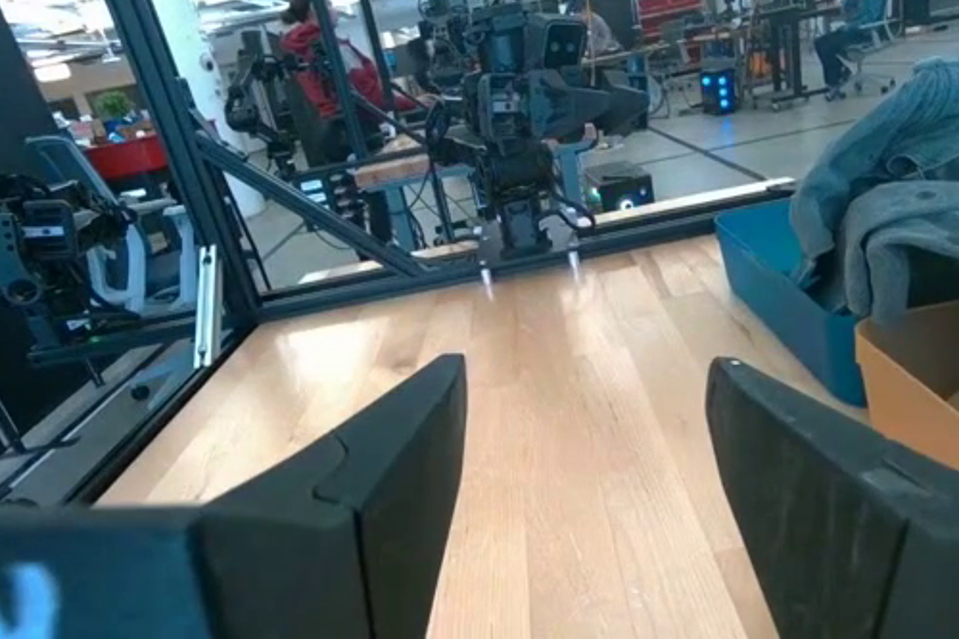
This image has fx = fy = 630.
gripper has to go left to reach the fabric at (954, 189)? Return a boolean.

false

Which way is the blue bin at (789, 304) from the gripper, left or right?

right

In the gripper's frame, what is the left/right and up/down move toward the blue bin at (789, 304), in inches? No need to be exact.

7 inches right and 4 inches down

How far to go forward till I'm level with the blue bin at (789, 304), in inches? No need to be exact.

about 12 inches

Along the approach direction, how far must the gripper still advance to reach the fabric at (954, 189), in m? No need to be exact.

about 0.23 meters

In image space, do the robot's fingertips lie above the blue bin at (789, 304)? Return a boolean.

false

